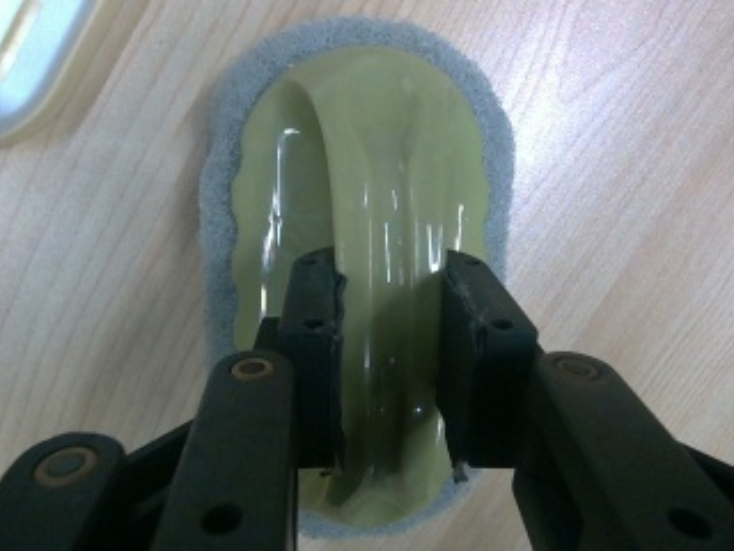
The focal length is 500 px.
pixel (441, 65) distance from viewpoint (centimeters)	13.6
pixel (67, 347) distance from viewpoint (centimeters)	14.2
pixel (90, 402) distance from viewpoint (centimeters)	14.6
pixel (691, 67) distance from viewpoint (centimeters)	15.3
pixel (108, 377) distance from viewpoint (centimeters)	14.5
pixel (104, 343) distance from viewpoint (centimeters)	14.3
